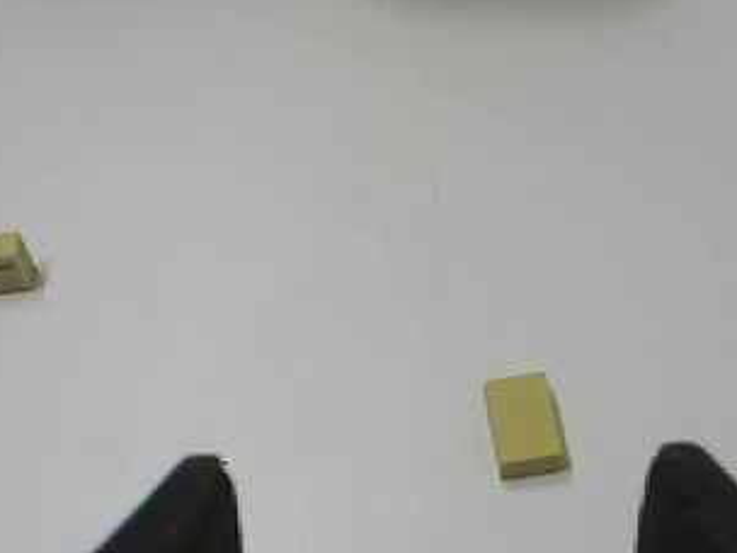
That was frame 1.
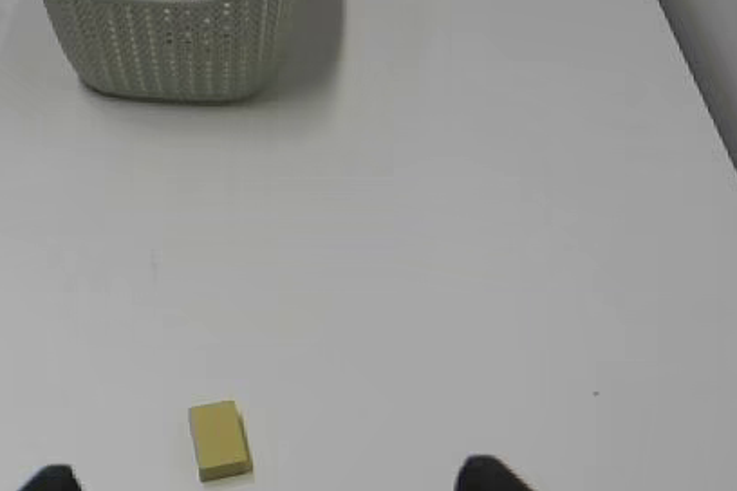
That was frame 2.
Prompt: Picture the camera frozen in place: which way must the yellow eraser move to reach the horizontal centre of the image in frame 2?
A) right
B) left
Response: A

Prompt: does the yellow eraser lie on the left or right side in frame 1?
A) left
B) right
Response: B

